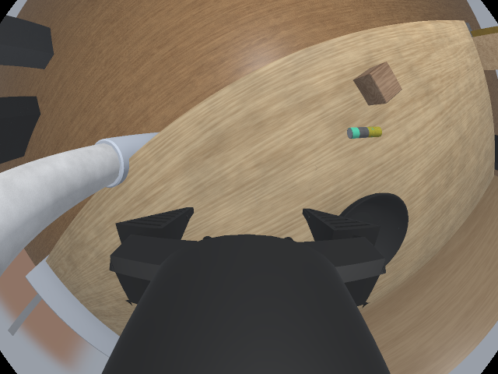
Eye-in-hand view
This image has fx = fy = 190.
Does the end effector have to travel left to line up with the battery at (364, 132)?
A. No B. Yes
A
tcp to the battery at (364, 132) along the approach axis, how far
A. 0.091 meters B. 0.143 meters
B
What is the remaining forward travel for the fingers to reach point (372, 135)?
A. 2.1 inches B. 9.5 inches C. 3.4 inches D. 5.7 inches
D
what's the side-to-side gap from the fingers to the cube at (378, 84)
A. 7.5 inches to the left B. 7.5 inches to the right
B
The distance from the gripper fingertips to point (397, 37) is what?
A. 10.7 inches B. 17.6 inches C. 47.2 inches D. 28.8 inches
B
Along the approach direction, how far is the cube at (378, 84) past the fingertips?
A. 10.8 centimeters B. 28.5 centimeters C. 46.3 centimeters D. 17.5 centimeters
A
